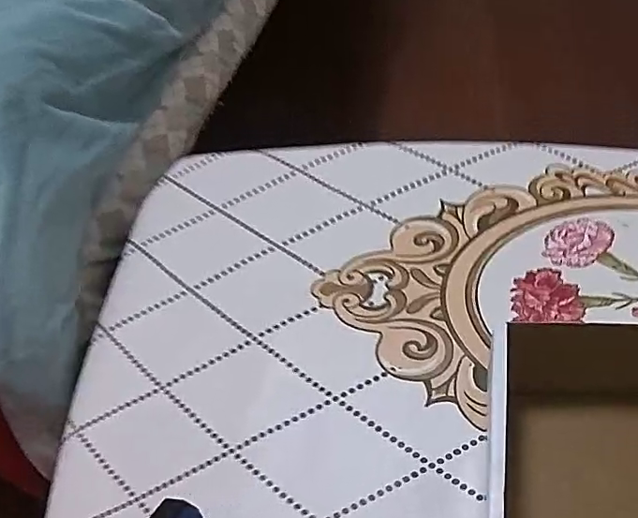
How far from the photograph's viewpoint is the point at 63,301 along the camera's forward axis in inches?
13.48

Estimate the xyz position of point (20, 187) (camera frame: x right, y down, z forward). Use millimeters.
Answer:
(-186, -48, 320)

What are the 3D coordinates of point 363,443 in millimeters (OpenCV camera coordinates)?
(21, 92, 278)

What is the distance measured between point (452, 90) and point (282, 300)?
93.8 cm

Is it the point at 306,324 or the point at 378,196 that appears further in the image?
the point at 378,196

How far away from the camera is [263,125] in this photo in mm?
1181

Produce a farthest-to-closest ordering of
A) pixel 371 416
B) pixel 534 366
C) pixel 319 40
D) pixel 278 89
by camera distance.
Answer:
pixel 319 40
pixel 278 89
pixel 371 416
pixel 534 366

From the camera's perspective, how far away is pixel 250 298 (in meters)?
0.35

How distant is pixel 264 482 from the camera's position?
10.86 inches

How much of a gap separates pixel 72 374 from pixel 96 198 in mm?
126

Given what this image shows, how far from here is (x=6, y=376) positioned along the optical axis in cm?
31.3

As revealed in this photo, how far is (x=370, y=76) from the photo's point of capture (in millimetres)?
1221

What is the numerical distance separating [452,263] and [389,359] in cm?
7.2

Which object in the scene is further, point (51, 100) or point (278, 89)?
point (278, 89)

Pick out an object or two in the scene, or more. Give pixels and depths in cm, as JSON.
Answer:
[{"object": "box", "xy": [497, 448], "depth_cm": 19.4}]

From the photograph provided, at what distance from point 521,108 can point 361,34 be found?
0.47 meters

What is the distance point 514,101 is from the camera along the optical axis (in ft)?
3.60

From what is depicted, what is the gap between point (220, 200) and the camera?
0.41 m
